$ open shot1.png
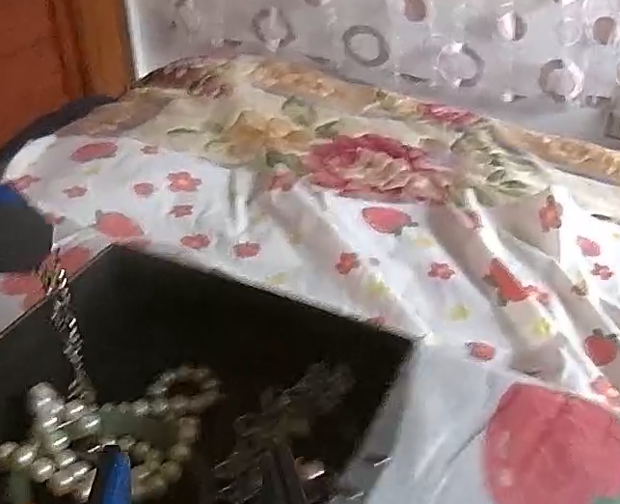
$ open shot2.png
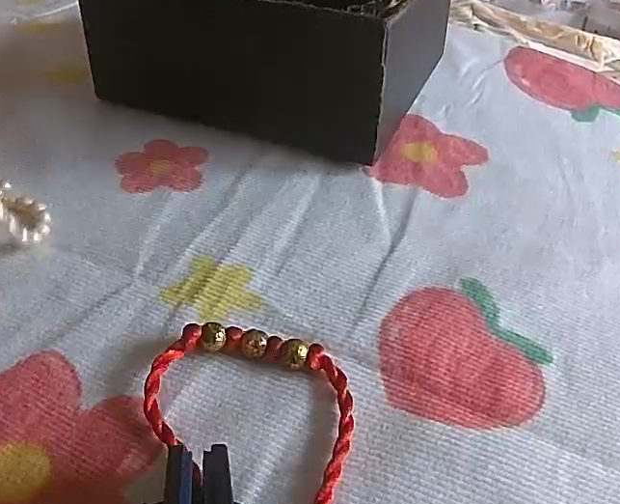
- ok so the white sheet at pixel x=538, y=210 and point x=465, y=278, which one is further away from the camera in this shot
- The white sheet at pixel x=538, y=210
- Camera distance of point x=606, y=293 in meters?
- 0.18 m
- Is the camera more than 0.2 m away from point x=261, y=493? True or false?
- False
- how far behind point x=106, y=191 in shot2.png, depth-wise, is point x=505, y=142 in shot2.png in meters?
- 0.05 m
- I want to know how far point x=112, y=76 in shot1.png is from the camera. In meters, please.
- 2.07 m
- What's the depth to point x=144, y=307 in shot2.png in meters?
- 0.16 m
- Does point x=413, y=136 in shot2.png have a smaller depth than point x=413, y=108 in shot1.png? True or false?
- True
